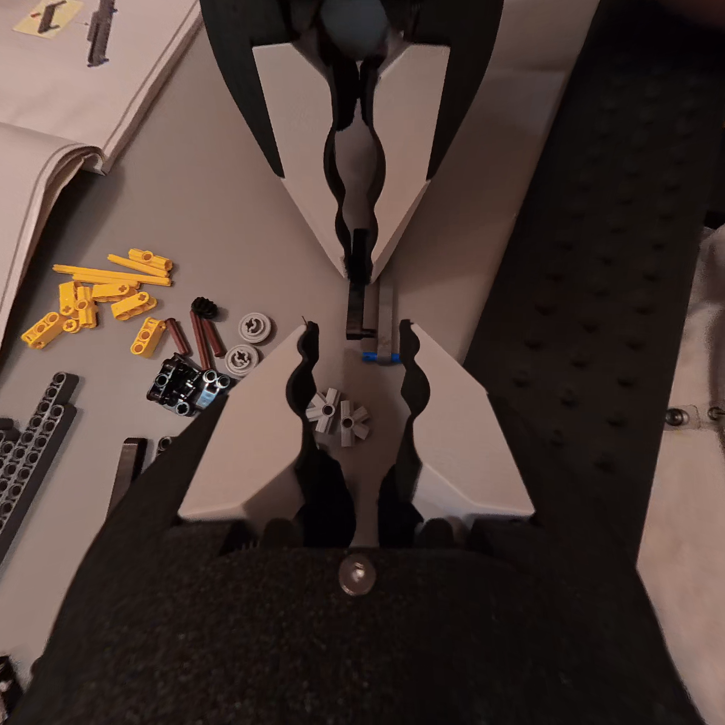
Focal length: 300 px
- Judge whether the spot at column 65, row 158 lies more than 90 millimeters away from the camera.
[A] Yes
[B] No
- A
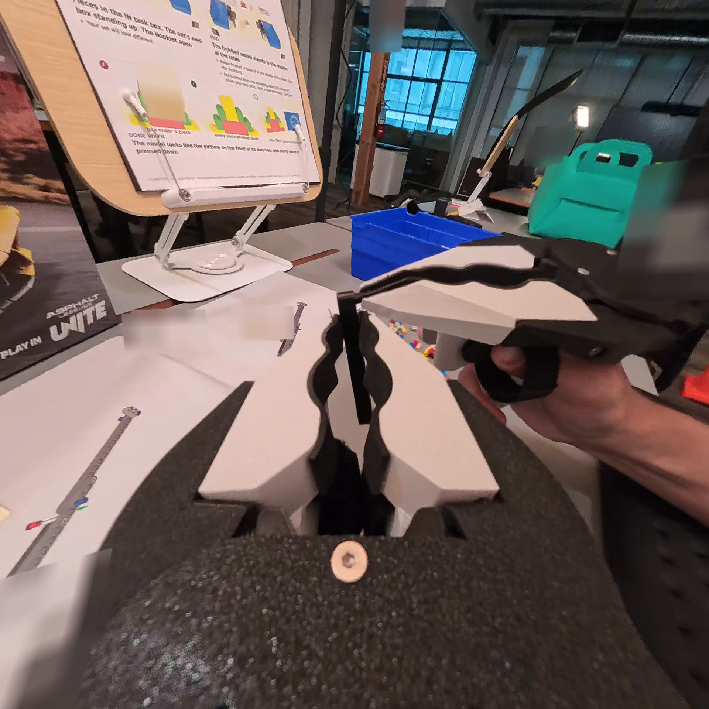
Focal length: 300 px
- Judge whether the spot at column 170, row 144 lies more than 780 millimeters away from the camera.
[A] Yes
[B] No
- B
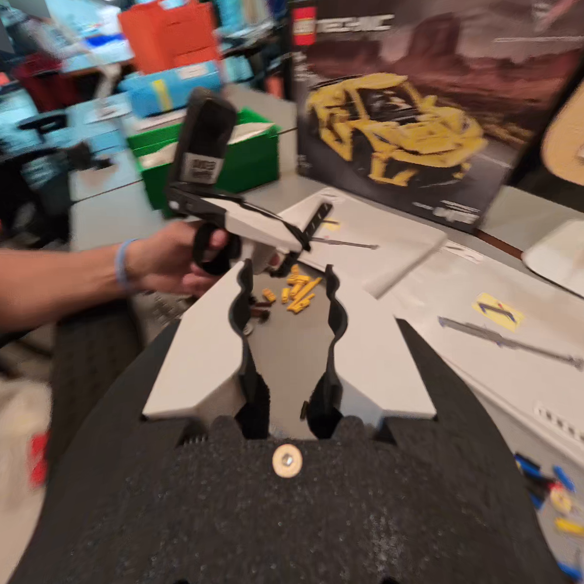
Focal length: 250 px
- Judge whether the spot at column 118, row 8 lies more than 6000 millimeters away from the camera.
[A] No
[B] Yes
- A
